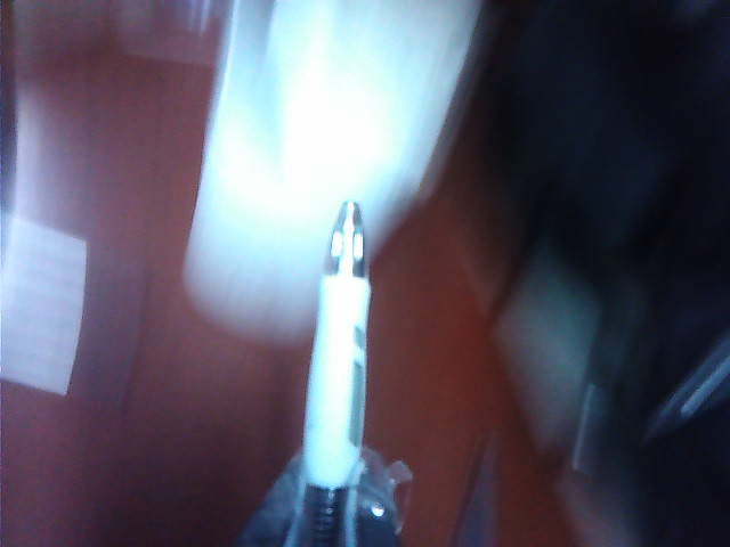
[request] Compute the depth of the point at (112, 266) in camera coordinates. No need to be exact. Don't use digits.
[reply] twenty-three centimetres
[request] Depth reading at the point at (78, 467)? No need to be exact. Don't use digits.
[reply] nineteen centimetres
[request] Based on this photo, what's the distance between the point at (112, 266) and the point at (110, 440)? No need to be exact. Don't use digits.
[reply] eight centimetres
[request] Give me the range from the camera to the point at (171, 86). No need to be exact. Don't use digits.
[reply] twenty-nine centimetres
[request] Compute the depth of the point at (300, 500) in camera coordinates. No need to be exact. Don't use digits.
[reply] nine centimetres
